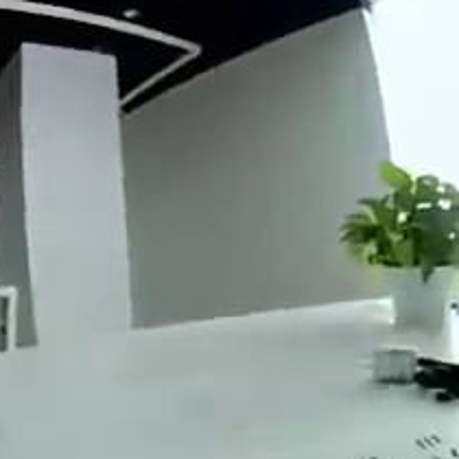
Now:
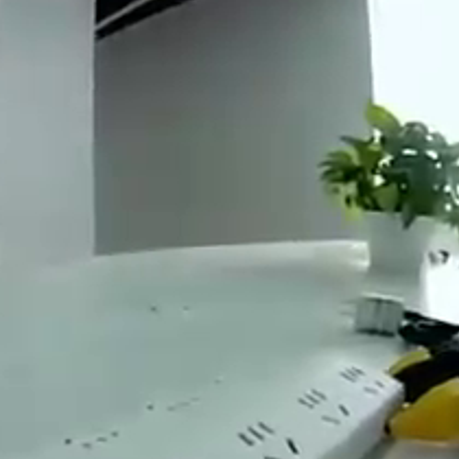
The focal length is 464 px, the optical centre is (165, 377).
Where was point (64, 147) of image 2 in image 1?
[97, 223]
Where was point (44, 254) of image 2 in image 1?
[83, 329]
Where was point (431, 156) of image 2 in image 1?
[444, 206]
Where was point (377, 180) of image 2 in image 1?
[395, 237]
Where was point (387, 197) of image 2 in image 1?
[405, 253]
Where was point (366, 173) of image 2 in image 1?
[384, 231]
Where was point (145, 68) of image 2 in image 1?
[170, 141]
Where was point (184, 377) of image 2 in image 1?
[217, 430]
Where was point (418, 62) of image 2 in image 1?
[428, 111]
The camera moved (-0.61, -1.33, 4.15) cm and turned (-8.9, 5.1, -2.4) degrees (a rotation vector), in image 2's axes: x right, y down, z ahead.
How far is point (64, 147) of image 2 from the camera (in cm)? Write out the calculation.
Match in image 1: (97, 223)
Lens distortion: too large to triangulate
Estimated depth ≈ 250.0 cm
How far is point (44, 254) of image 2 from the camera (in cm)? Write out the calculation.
Match in image 1: (83, 329)
Lens distortion: too large to triangulate
Estimated depth ≈ 265.3 cm
